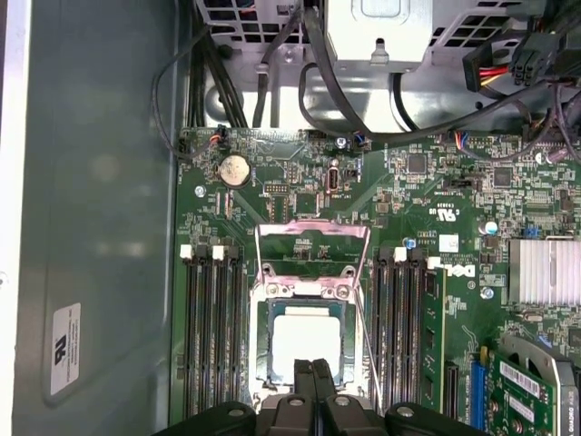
The spot at (269,252) is how far from the cpu cover @ (312,228)? [inches] Reply in plain English.
roughly 1.3 in

what is distance of the spot at (152,311) to the camera
[inches] Reply in plain English.
About 8.5 in from the camera.

Tell which is farther away: the unlatched lever @ (371,357) or the spot at (65,332). Reply in plain English.
the unlatched lever @ (371,357)

Determine whether the cpu cover @ (312,228) is positioned at a distance of less than 15 in from the camera. Reply YES or NO.
YES

Say how far the unlatched lever @ (371,357) is from the spot at (65,332). [inches] Reply in plain English.
~7.0 in

Judging by depth only, is the spot at (281,193) nearer to the viewer than the spot at (123,312)? Reply YES or NO.
NO

From the camera's point of view, is the spot at (269,252) or the spot at (101,286) farther away? Reply in plain English.
The spot at (269,252) sits farther back.

From this vantage point, how far off is the spot at (364,282)? [inches] Reply in plain English.
Depth: 9.5 in.

